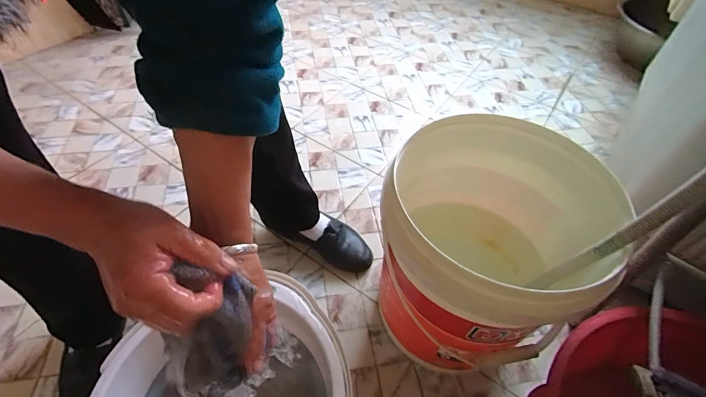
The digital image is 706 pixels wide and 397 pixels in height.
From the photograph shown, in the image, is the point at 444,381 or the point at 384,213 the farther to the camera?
the point at 444,381

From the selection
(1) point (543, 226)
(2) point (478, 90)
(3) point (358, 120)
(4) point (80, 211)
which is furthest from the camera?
(2) point (478, 90)

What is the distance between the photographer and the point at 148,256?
257 mm

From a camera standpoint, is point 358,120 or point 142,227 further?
point 358,120

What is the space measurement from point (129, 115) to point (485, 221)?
1025 millimetres

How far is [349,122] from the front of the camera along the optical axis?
107.6 centimetres

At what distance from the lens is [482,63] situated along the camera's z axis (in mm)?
1309

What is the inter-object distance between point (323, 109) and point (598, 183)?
2.594ft

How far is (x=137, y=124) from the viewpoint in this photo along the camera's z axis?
3.358 ft

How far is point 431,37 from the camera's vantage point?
1430 millimetres

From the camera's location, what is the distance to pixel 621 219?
1.481ft

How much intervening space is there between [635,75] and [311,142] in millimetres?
1230

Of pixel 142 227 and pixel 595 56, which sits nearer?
pixel 142 227

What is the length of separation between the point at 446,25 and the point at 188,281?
4.974 ft

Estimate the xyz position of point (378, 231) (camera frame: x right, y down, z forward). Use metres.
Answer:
(0.060, 0.075, 0.822)

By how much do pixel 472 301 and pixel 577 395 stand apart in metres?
0.428

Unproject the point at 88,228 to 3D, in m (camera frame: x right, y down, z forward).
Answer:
(-0.193, 0.022, 0.260)

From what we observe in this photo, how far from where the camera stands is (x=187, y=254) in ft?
0.887

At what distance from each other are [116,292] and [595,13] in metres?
2.005

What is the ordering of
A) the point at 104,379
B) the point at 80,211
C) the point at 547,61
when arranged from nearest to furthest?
1. the point at 80,211
2. the point at 104,379
3. the point at 547,61

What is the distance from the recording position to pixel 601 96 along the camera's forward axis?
4.092 feet

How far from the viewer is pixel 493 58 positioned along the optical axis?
1330 millimetres

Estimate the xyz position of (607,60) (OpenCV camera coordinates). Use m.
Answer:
(1.014, -0.549, 1.413)
